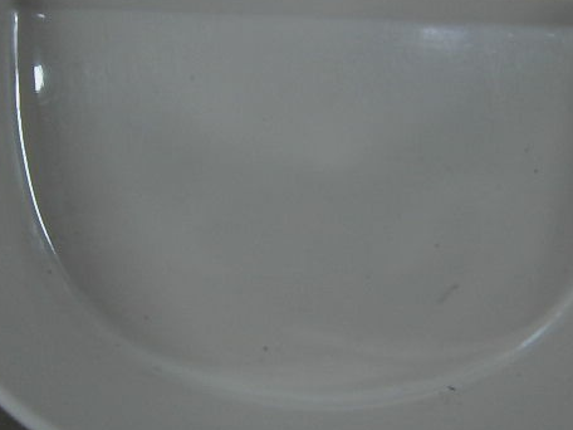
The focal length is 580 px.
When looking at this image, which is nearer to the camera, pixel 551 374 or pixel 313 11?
pixel 551 374

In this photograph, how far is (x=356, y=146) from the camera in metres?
0.215

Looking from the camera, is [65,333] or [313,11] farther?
[313,11]

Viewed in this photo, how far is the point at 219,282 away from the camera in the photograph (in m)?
0.209

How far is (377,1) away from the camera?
21.7 centimetres

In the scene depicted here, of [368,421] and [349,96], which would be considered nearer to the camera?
[368,421]

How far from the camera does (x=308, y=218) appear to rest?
212 millimetres

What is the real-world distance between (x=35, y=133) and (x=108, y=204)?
0.123 feet

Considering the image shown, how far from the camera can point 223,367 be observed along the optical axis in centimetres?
20.1

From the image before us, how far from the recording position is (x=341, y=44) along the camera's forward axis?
0.718 feet

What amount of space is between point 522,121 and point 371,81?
59mm

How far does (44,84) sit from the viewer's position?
0.216 meters

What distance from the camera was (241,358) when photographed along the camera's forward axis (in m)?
0.202

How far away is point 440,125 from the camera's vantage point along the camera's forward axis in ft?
0.713

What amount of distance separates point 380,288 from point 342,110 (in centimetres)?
6.7

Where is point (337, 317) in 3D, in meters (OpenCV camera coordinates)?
(0.018, 0.036, 0.207)

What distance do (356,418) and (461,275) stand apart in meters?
0.064

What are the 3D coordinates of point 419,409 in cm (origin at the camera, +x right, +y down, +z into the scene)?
(4.3, 6.3, 19.0)

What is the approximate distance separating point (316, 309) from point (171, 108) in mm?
90

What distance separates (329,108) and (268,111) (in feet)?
0.075

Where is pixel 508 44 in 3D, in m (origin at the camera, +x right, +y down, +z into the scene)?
(0.085, -0.065, 0.221)
